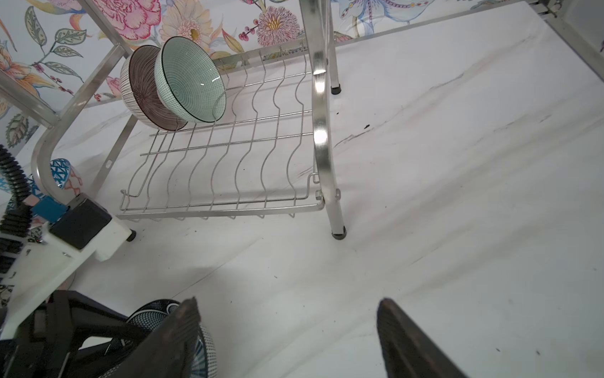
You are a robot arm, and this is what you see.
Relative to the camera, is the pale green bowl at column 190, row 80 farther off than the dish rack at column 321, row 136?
yep
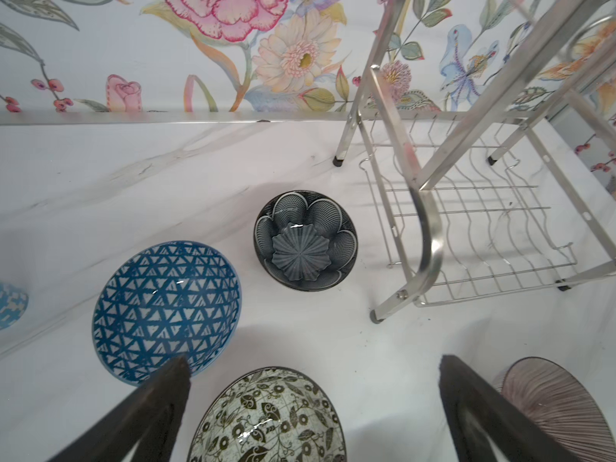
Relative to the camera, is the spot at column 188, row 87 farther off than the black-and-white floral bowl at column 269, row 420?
yep
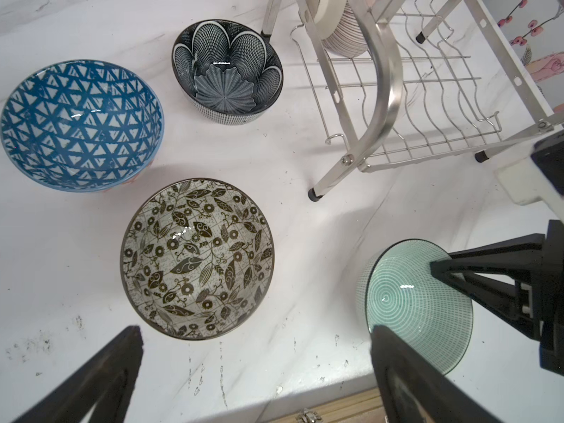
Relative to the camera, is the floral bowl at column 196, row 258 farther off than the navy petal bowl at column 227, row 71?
nope
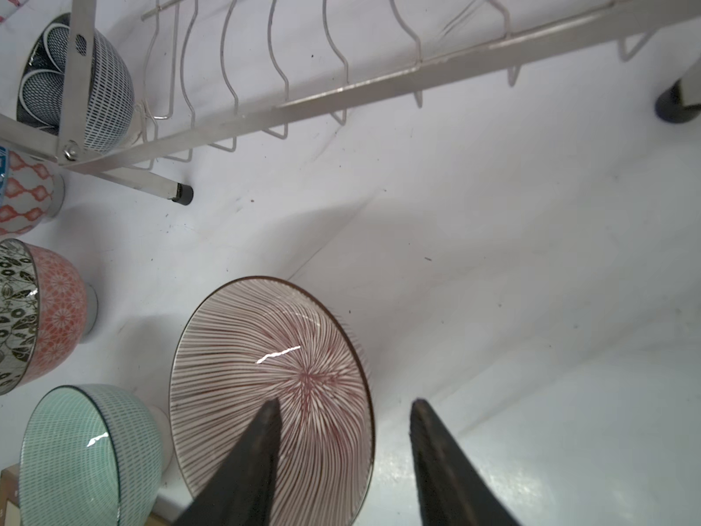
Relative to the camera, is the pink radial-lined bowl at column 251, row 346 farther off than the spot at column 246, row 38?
nope
